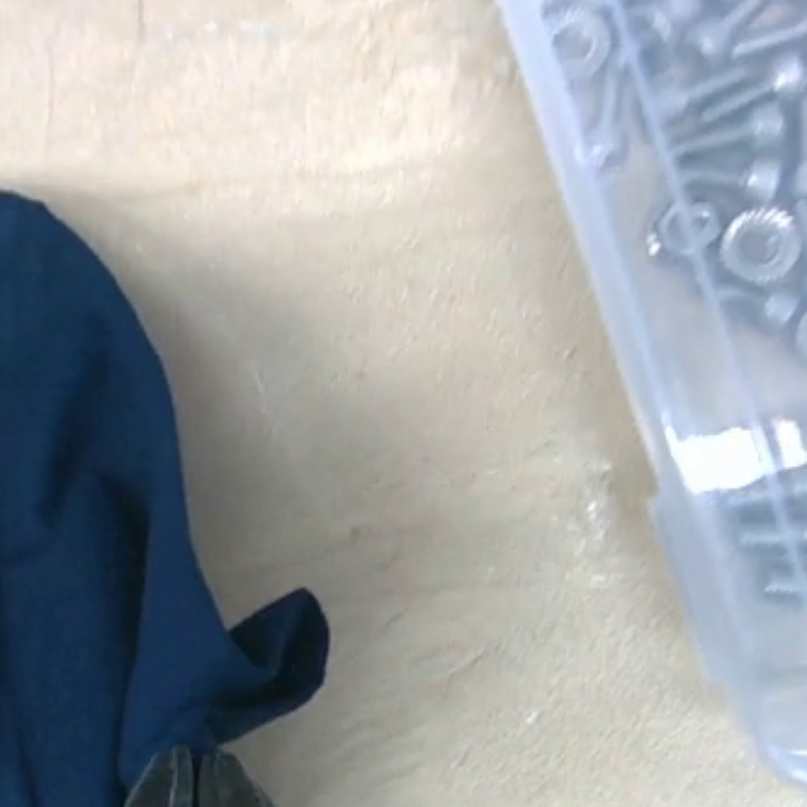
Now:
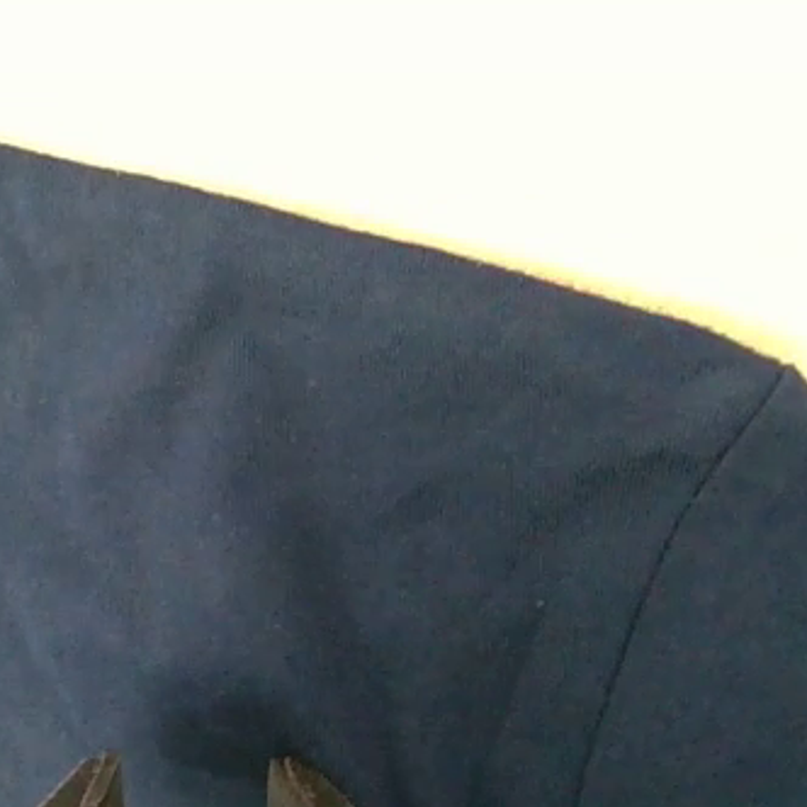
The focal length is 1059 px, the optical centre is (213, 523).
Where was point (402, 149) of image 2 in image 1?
out of view
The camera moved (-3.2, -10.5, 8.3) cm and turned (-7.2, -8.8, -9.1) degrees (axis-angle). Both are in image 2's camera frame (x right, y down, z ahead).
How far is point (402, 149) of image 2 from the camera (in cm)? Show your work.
In image 1: out of view, so can't triangulate
Depth by eye ≈ 13.1 cm
